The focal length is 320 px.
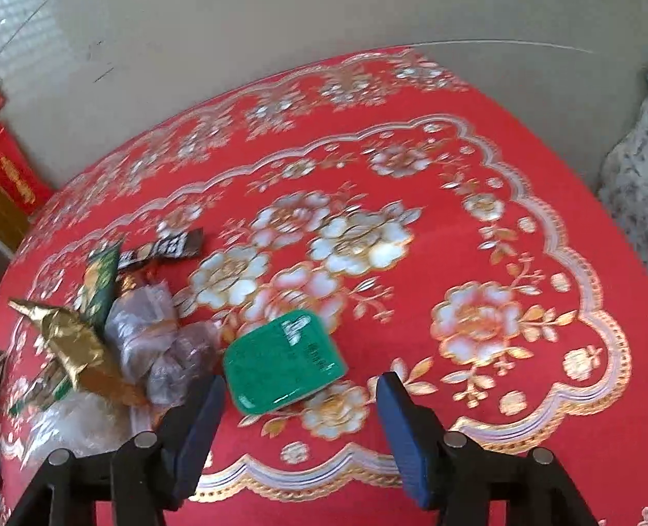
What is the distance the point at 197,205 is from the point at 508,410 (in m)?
0.28

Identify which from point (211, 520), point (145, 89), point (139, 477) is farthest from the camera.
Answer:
point (145, 89)

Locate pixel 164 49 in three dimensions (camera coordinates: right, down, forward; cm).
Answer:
(-26.5, -38.6, 41.3)

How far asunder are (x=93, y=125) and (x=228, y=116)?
34.4 centimetres

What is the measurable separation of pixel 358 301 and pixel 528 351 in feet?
0.31

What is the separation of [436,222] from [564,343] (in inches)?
4.16

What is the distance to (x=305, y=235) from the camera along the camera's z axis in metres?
0.21

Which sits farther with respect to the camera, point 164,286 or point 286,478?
point 164,286

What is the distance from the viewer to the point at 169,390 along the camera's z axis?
0.438 feet

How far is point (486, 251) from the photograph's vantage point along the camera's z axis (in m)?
0.17

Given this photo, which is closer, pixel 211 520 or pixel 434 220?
pixel 211 520

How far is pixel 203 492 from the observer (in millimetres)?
119

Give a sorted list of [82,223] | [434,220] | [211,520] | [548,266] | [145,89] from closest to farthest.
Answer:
1. [211,520]
2. [548,266]
3. [434,220]
4. [82,223]
5. [145,89]

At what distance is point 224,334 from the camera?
177mm

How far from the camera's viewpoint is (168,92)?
47.7 centimetres

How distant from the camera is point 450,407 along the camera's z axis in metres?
0.12

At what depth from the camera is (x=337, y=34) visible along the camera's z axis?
0.45 m

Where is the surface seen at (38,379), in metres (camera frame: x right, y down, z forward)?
(-0.202, 0.078, 0.145)

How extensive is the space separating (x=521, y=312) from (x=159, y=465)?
0.547 feet

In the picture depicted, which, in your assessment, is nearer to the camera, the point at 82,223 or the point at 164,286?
the point at 164,286

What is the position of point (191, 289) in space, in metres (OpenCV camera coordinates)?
(-0.092, 0.017, 0.207)

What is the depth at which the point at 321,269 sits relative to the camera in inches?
7.45

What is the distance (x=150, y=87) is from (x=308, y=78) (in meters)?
0.30
